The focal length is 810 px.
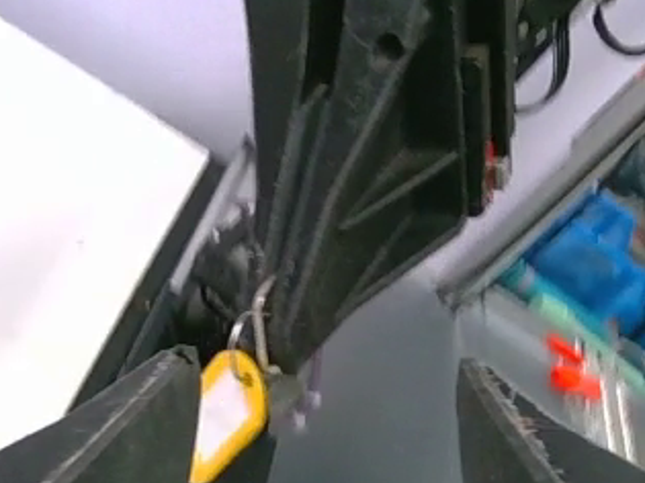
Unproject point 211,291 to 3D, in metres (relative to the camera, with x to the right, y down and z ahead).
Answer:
(-0.083, 0.038, 0.609)

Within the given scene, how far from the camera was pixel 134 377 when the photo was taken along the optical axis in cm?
12.8

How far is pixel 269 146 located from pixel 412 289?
719mm

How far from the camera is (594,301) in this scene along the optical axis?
1.153 meters

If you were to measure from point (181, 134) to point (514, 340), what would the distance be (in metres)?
0.461

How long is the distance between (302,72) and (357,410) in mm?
571

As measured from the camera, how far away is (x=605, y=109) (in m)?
0.791

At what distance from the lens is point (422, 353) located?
84.7 centimetres

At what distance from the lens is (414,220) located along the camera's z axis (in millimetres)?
236

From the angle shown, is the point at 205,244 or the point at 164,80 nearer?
the point at 205,244

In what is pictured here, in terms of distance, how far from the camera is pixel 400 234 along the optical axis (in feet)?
0.764

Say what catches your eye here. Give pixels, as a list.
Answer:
- keyring (228, 412)

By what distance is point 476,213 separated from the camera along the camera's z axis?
23.8 cm

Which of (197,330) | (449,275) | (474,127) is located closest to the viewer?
(474,127)

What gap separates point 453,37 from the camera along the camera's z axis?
0.208m

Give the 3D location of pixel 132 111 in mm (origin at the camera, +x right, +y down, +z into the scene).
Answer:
(-192, -131, 828)

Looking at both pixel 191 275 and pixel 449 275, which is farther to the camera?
pixel 449 275

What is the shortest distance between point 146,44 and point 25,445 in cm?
80.8
